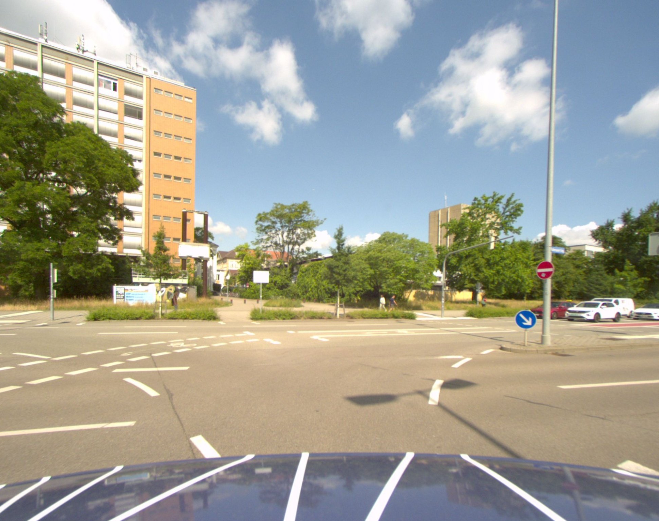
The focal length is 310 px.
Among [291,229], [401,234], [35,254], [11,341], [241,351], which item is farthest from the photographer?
[291,229]

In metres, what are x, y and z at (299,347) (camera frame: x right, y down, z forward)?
(-1.04, 2.94, 10.13)

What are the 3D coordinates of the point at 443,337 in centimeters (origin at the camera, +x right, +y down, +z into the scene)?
(467, 324, 1295)

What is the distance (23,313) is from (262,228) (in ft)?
108

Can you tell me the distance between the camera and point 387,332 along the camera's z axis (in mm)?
14603

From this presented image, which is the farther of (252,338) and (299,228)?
(299,228)

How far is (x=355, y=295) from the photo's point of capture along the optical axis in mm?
41847

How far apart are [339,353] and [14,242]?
1120 inches

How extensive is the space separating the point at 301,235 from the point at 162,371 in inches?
1990

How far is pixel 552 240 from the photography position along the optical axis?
170 feet

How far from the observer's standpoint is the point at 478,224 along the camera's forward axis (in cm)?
3972

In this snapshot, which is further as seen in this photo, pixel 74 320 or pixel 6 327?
pixel 74 320

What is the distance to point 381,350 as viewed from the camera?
30.5ft

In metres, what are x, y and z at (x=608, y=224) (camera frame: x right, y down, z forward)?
(52.33, -6.29, 64.36)

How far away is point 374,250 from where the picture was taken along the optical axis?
32.7 m

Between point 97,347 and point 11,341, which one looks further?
point 11,341

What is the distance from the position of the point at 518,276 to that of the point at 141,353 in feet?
126

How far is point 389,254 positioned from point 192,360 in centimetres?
2395

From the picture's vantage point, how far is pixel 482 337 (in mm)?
13380

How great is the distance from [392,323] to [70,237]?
28.7m

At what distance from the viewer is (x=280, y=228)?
53451 mm

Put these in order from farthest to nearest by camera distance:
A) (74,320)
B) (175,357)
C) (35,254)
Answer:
1. (35,254)
2. (74,320)
3. (175,357)

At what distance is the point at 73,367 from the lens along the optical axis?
6.68m
